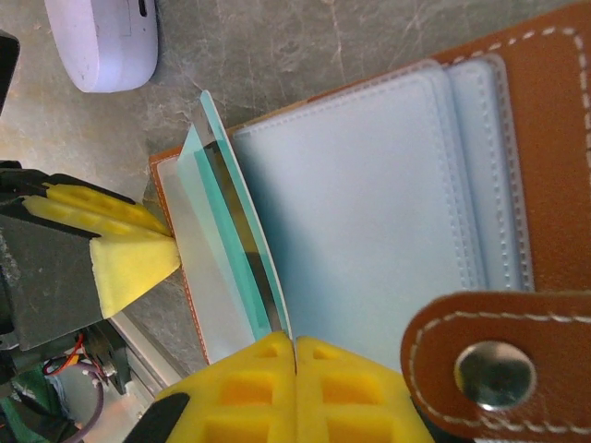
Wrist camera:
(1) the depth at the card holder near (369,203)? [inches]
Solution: 2.9 in.
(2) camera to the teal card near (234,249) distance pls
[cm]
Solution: 10.3 cm.
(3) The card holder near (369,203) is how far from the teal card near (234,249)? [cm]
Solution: 4.6 cm.
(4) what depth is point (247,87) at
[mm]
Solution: 108 mm.
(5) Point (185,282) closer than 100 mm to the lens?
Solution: No.
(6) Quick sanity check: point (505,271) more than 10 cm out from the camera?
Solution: No.
